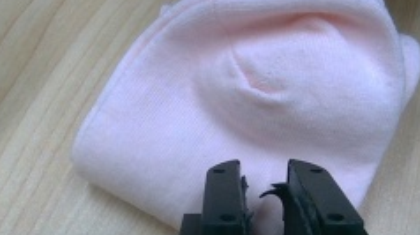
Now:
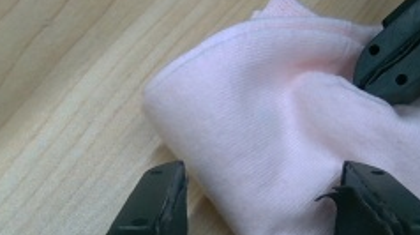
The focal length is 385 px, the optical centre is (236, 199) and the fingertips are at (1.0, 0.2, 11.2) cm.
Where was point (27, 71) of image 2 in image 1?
out of view
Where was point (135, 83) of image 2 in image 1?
[69, 121]
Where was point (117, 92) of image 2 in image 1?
[53, 133]
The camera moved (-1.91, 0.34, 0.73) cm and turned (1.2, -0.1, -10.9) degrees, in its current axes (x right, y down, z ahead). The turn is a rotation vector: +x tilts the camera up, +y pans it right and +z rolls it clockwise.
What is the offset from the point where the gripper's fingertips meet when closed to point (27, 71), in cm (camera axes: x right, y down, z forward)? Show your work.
In image 1: out of view, so can't triangulate
Estimated depth ~ 12.8 cm
Right of the camera = (x - centre x) * depth / focal length = (27 - 236) * 12.8 / 385 = -6.9 cm
Down from the camera = (y - centre y) * depth / focal length = (71 - 199) * 12.8 / 385 = -4.3 cm
From the fingertips = (right, down, depth) - fingertips = (-6.9, -4.3, 12.8) - (1.0, 0.2, 11.2) = (-7.9, -4.5, 1.6) cm
If I closed now, would that point be between the fingertips? no
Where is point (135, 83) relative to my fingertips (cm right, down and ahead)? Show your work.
In image 1: (69, 121)
Lens distortion: small
Without the rotation = (69, 121) rotated by (-1.2, 0.1, 10.9) degrees = (87, 99)
Parallax in x = 87 - 135 = -48 px
Pixels from centre = 87 - 236 = -149 px
Depth = (focal length * move right - pixels from centre * move ahead) / parallax = (385 * (-1.91) - (-149) * 0.73) / (-48) = (-735.35 - (-108.77)) / (-48) = -626.58 / (-48) = 13.1 cm
Right of the camera = (x - centre x) * depth / focal length = (135 - 236) * 13.1 / 385 = -3.4 cm
Down from the camera = (y - centre y) * depth / focal length = (83 - 199) * 13.1 / 385 = -3.9 cm
From the fingertips = (right, down, depth) - fingertips = (-3.4, -3.9, 13.1) - (1.0, 0.2, 11.2) = (-4.4, -4.1, 1.9) cm
If I closed now, would that point be between the fingertips? no
